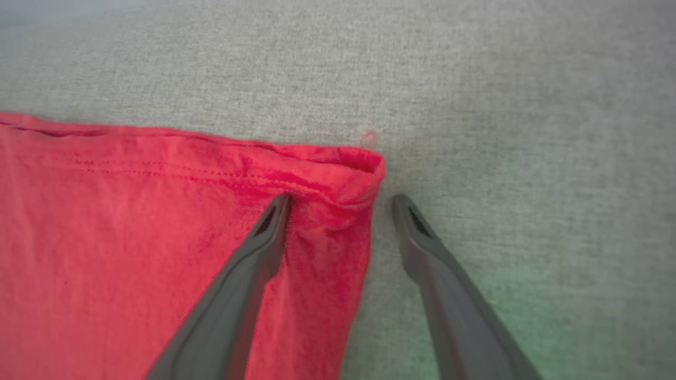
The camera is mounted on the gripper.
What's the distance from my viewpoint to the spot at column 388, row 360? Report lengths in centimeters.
about 8.3 centimeters
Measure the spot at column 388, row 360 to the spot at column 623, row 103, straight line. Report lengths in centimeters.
about 12.1 centimeters
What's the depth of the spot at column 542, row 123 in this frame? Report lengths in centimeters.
about 9.0 centimeters
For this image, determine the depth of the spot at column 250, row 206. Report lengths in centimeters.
about 10.2 centimeters
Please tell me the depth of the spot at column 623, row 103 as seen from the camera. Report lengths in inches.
about 3.4 inches
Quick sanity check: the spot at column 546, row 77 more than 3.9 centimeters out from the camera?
yes
